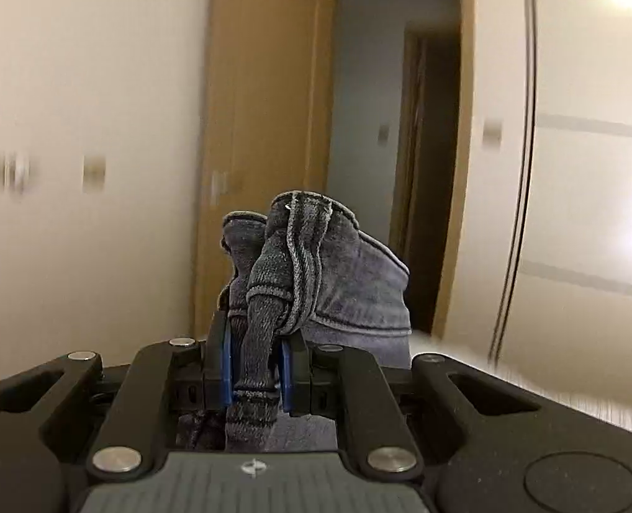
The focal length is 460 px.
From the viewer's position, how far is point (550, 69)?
1.667 meters

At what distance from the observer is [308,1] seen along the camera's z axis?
209.4 cm

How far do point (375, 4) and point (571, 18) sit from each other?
1095 millimetres

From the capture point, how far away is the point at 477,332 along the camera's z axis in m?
1.988

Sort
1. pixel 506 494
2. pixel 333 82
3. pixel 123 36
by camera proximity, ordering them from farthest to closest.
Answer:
1. pixel 333 82
2. pixel 123 36
3. pixel 506 494

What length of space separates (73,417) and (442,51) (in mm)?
2578

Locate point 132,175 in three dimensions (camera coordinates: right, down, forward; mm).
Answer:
(-691, -304, 1640)

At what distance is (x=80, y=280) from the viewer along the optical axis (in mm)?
1556

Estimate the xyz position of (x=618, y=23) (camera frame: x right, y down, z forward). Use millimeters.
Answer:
(1302, -919, 1448)

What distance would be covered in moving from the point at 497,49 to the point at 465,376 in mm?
2085

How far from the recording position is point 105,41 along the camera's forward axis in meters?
1.416

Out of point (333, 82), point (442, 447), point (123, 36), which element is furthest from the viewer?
point (333, 82)

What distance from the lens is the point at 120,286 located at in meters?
1.694

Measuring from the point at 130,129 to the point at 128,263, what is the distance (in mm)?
524

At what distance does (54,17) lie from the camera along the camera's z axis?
123.7 cm

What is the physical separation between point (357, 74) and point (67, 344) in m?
2.009

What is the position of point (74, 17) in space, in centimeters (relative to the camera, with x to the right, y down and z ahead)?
(-81.9, -83.5, 129.6)

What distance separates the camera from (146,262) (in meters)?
1.773

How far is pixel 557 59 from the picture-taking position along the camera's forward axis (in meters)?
1.639

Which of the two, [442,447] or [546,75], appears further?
[546,75]

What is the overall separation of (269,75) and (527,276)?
1438mm

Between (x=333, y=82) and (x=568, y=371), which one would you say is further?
(x=333, y=82)

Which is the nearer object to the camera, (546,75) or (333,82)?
(546,75)
